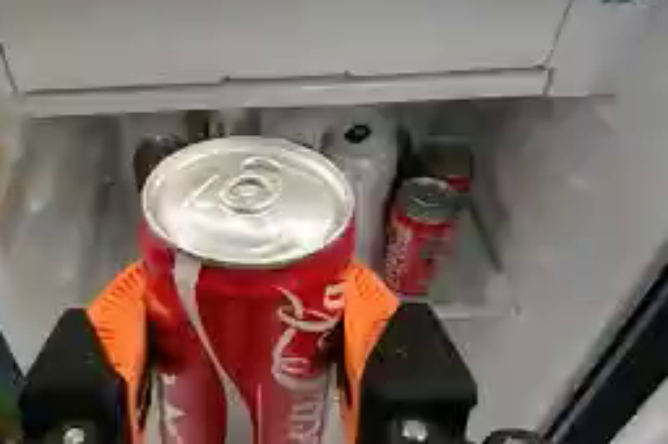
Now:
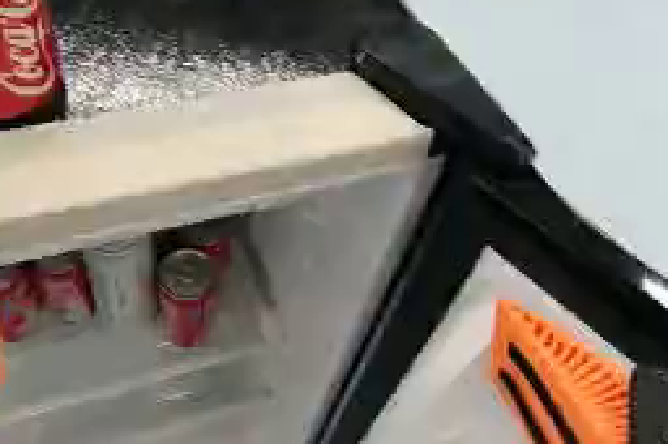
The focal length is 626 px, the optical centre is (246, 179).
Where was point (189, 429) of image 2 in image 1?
hidden
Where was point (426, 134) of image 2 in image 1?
out of view
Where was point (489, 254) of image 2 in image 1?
out of view
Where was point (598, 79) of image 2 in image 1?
out of view
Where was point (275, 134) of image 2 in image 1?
out of view
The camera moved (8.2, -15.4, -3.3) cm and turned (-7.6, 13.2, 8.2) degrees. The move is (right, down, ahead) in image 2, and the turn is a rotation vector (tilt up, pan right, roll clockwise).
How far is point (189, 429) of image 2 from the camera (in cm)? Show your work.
Same point in image 1: hidden, so can't triangulate
Depth by eye ≈ 74.4 cm
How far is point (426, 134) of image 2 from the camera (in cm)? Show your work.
Same point in image 1: out of view, so can't triangulate
Depth by eye ≈ 29.3 cm
